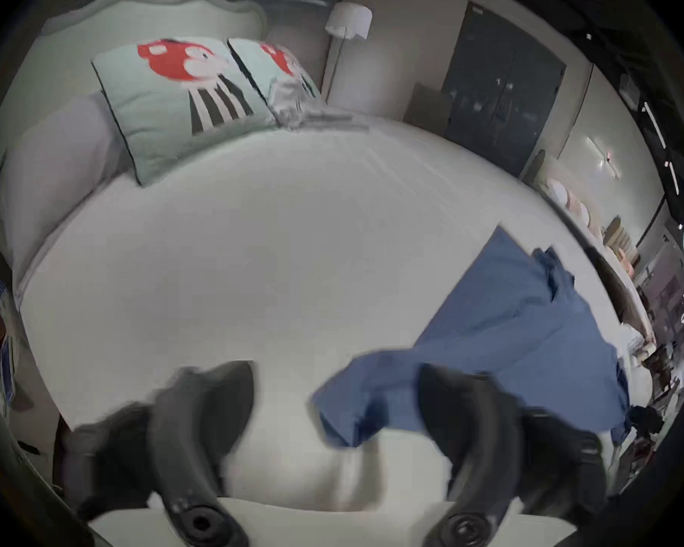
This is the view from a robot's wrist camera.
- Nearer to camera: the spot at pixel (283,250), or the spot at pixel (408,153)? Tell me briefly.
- The spot at pixel (283,250), it seems.
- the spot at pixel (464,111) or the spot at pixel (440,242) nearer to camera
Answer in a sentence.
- The spot at pixel (440,242) is closer to the camera.
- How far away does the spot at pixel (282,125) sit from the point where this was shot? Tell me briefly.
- Roughly 500 mm.
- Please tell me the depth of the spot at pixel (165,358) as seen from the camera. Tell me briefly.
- Close to 125 mm.
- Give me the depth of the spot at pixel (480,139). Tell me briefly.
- Around 1991 mm.
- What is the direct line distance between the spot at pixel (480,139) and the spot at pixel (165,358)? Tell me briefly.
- 3151 mm
